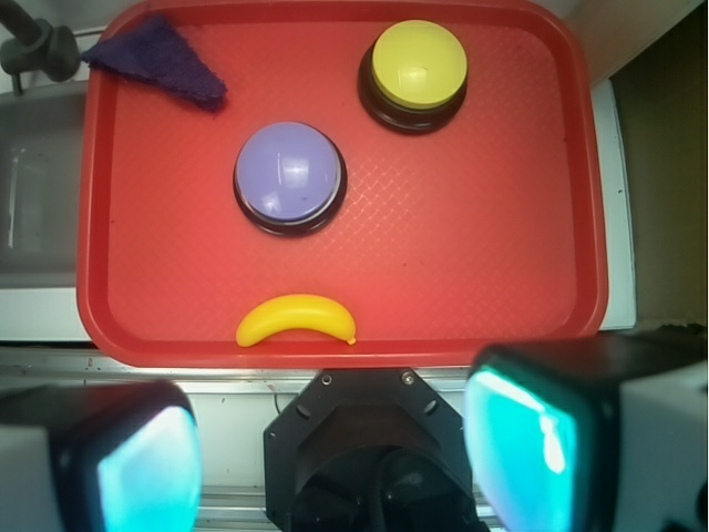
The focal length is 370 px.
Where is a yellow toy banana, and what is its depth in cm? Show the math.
Position in the image: (294, 319)
Edge pixels: (241, 321), (354, 318)
Size in the image = sqrt((354 - 241)**2 + (321 - 318)**2) = 113 px
Real size ~ 8.2 cm
Depth = focal length * real size / size in the image = 370 * 8.2 / 113 = 26.8 cm
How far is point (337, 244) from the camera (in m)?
0.283
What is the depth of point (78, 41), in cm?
29.0
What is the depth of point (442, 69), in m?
0.258
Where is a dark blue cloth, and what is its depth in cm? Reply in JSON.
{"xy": [155, 59], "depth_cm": 27.4}
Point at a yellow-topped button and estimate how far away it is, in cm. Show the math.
Position in the image: (417, 72)
Edge pixels: (371, 68), (467, 61)
Size in the image = sqrt((467 - 371)**2 + (68 - 61)**2) = 96 px
Real size ~ 7.2 cm
Depth = focal length * real size / size in the image = 370 * 7.2 / 96 = 27.8 cm
